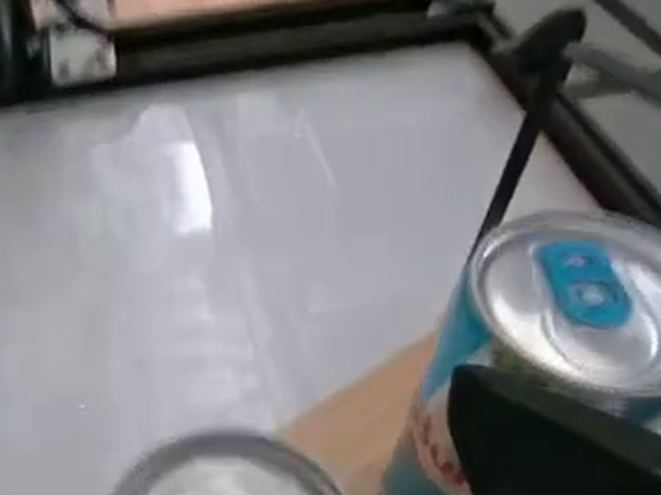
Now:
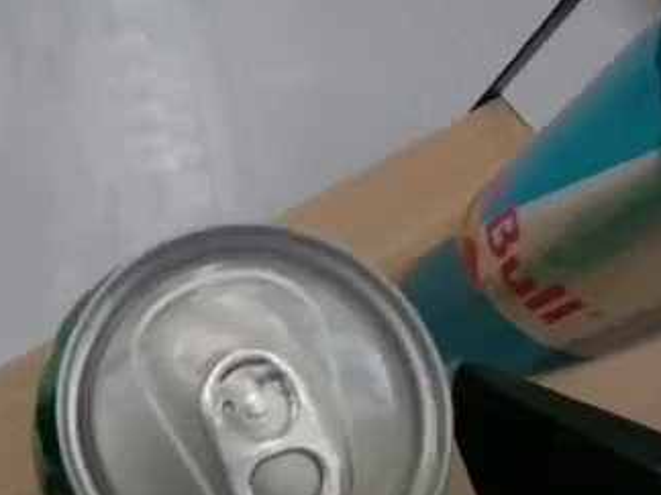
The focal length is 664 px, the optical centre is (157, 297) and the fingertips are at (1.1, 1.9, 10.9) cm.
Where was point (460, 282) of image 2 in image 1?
[413, 469]
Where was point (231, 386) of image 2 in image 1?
out of view
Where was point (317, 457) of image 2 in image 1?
out of view
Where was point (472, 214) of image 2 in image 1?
[410, 413]
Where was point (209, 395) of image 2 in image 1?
out of view
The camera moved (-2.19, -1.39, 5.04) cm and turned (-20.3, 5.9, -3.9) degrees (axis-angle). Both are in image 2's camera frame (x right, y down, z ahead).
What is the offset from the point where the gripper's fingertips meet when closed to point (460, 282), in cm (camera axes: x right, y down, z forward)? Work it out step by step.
Match in image 1: (413, 469)
Lens distortion: small
Corrected for the turn = (413, 469) rotated by (20.3, -5.9, 3.9) degrees = (327, 242)
Disparity in x = 327 - 460 = -133 px
Pixels from centre = 327 - 157 = 170 px
Depth = (focal length · move right - pixels from centre · move ahead) / disparity = (664 · (-2.19) - 170 · 5.04) / (-133) = (-1454.16 - 856.8) / (-133) = -2310.96 / (-133) = 17.4 cm
Right of the camera = (x - centre x) · depth / focal length = (460 - 157) · 17.4 / 664 = 7.9 cm
Down from the camera = (y - centre y) · depth / focal length = (282 - 297) · 17.4 / 664 = -0.4 cm
Offset = (right, down, depth) - fingertips = (7.9, -0.4, 17.4) - (1.1, 1.9, 10.9) = (6.8, -2.3, 6.5) cm
Between the fingers? no
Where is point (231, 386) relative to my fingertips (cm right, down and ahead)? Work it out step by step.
Match in image 1: out of view, so can't triangulate
Depth ≈ 9.4 cm
Right of the camera = (x - centre x) · depth / focal length = (231 - 157) · 9.4 / 664 = 1.0 cm
Down from the camera = (y - centre y) · depth / focal length = (386 - 297) · 9.4 / 664 = 1.3 cm
Offset = (right, down, depth) - fingertips = (1.0, 1.3, 9.4) - (1.1, 1.9, 10.9) = (-0.1, -0.6, -1.5) cm
Between the fingers? maybe
